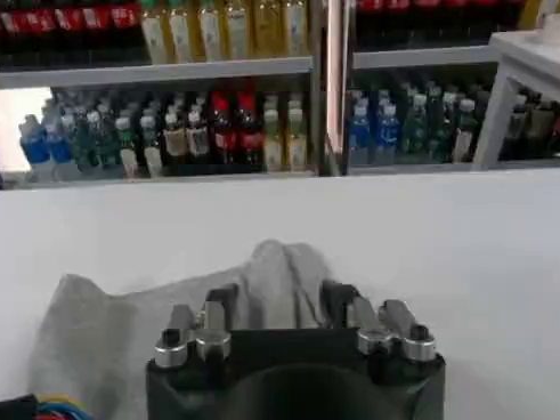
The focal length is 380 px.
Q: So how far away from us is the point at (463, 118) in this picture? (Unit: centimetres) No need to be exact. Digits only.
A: 107
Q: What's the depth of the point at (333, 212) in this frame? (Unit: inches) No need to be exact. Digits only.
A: 12
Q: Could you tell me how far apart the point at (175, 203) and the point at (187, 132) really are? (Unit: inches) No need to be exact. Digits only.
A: 31
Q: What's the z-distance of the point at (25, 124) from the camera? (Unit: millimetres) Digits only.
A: 1107
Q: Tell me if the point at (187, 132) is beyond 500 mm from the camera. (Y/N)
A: Y
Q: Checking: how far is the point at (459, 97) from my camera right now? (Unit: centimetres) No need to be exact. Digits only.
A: 106
